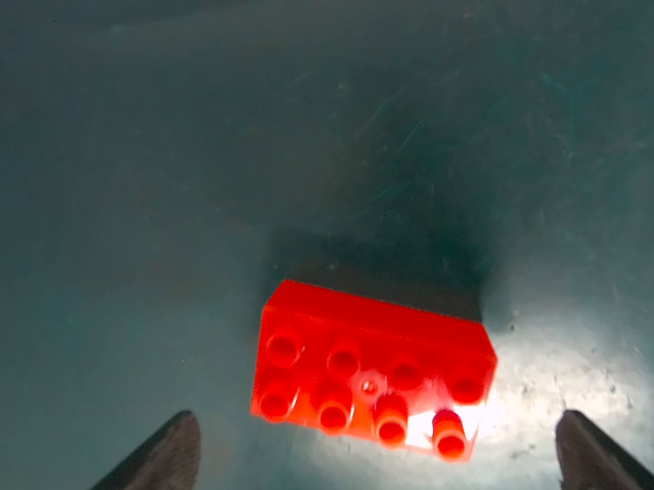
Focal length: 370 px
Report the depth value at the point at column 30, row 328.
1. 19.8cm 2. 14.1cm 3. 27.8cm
2.
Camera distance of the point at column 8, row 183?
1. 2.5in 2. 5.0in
2.
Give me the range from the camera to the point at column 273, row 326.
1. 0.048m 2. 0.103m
2.
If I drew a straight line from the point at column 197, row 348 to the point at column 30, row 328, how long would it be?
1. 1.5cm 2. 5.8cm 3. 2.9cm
2.
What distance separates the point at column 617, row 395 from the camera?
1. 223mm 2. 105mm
2.
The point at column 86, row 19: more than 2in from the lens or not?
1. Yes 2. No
1.
